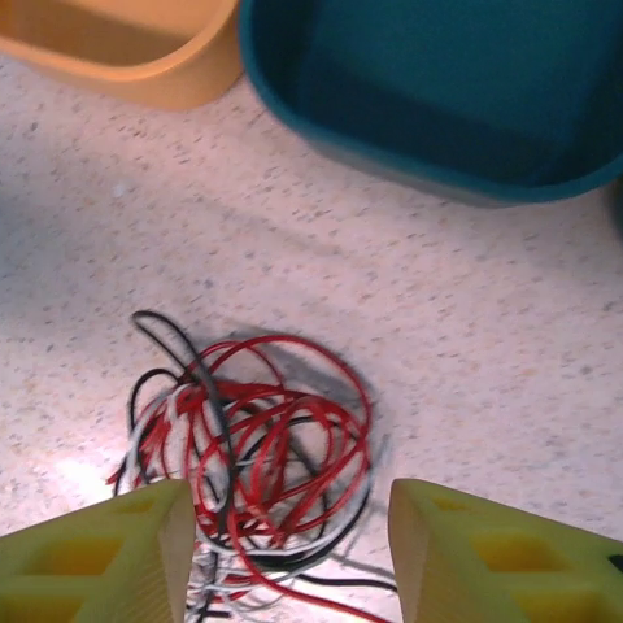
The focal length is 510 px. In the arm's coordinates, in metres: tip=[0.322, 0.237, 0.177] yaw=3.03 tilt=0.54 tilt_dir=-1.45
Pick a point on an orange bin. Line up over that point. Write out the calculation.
Orange bin: pixel (78, 42)
Spot straight below the gripper: (332, 408)
Offset right in the picture: about -0.135 m
Offset up in the picture: about 0.198 m
Picture right, in the arm's axes = (cos(yaw), sin(yaw)) = (cos(3.03), sin(3.03)) = (-0.994, 0.111)
Picture up, in the arm's axes = (-sin(yaw), cos(yaw)) = (-0.111, -0.994)
Move = offset right * picture right + offset up * picture up = -0.135 * (-0.994, 0.111) + 0.198 * (-0.111, -0.994) = (0.112, -0.212) m
Goal = tip + move = (0.322, 0.237) + (0.112, -0.212) = (0.434, 0.025) m
Distance to move = sqrt(0.112^2 + (-0.212)^2) = 0.240 m
Lined up before the move (within 0.02 m)? 0.240 >= 0.02, so no
